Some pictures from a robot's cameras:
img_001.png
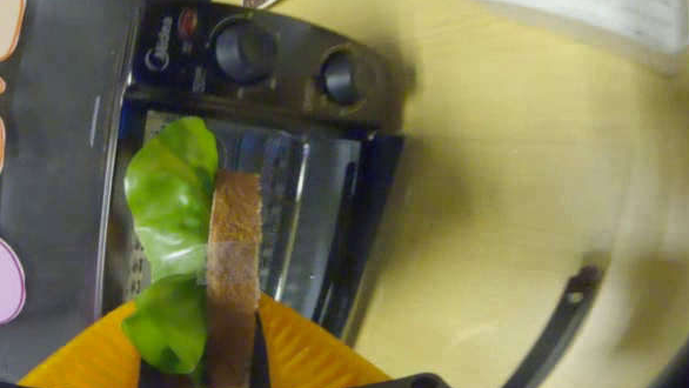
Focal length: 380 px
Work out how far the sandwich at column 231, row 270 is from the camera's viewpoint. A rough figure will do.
0.11 m.
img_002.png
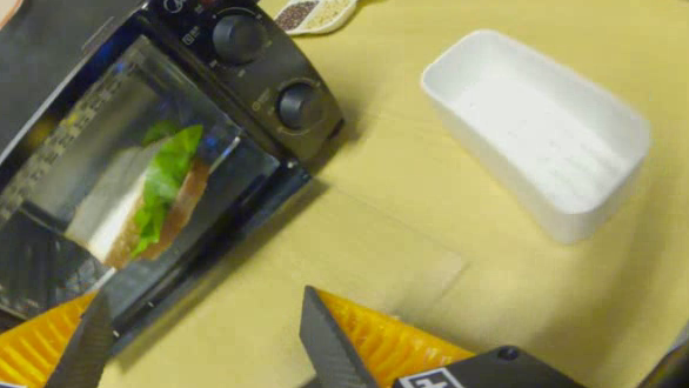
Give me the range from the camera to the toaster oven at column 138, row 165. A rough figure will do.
0.22 m.
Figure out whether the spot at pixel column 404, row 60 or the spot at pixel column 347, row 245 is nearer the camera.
The spot at pixel column 347, row 245.
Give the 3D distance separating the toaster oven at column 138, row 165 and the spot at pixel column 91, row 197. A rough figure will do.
0.04 m.
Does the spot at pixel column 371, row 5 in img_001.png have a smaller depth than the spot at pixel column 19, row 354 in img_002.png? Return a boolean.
False
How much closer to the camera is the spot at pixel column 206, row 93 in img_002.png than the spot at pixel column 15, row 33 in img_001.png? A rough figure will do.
0.15 m.
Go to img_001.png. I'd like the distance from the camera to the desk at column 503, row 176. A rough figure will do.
0.22 m.
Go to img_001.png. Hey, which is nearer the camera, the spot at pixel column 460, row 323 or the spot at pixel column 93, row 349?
The spot at pixel column 93, row 349.
